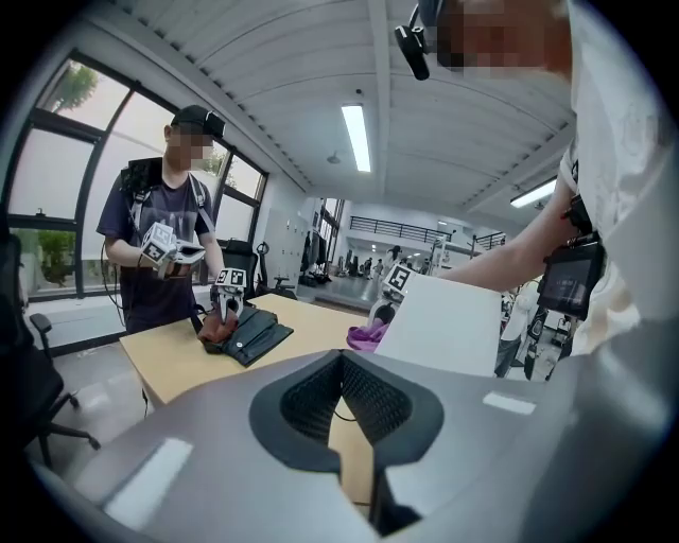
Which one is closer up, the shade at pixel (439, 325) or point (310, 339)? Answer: The closer one is the shade at pixel (439, 325).
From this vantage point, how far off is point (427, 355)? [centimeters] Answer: It's roughly 17.3 centimeters from the lens.
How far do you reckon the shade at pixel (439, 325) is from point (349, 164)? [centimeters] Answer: approx 317.7 centimeters
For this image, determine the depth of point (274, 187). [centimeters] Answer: Looks like 270.8 centimeters.
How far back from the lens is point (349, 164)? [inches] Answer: The camera is 102.9 inches from point (349, 164).
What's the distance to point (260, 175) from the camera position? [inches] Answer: The depth is 103.8 inches.
